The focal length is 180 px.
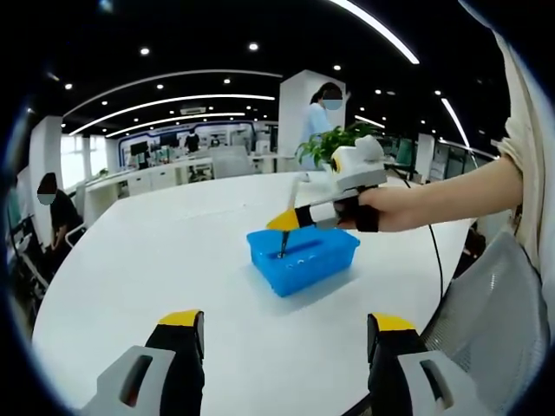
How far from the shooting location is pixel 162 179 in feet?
6.74

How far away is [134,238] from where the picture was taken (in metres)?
0.37

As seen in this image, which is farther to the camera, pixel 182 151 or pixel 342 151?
pixel 182 151

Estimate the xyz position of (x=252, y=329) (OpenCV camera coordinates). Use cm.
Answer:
(-4.4, 13.0, 19.8)

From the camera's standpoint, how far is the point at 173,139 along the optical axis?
4.00 meters

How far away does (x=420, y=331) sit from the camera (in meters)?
0.17

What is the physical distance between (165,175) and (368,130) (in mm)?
2502

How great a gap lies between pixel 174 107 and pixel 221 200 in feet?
17.22

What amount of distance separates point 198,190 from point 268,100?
15.534 ft

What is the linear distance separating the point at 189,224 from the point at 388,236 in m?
0.55

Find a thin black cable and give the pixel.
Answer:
(436, 249)

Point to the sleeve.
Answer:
(520, 152)

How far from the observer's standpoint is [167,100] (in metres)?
3.04

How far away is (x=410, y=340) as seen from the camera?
6.2cm

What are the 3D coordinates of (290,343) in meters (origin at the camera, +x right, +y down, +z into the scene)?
(0.002, 0.139, 0.182)

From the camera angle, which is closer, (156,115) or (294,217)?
(294,217)

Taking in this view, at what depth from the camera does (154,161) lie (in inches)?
155.82

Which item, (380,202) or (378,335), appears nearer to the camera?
(378,335)

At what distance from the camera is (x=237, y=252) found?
0.35m
